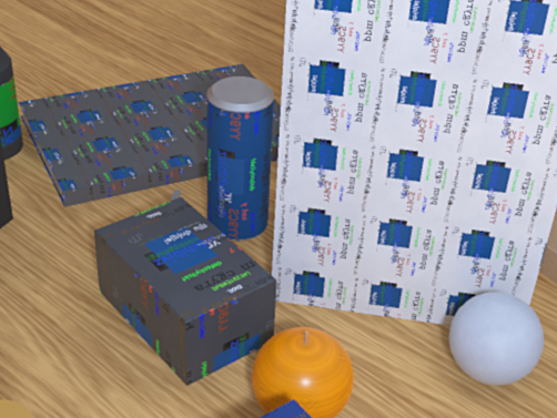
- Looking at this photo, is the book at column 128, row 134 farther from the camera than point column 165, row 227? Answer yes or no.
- Yes.
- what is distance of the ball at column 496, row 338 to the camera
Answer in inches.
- About 25 inches.
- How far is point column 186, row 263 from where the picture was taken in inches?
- About 27 inches.
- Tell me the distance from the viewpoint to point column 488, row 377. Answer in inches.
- About 26 inches.
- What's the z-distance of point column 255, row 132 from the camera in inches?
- About 29 inches.
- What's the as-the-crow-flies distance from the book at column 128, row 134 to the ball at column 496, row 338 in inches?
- About 17 inches.
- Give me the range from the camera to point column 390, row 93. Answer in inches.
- About 24 inches.
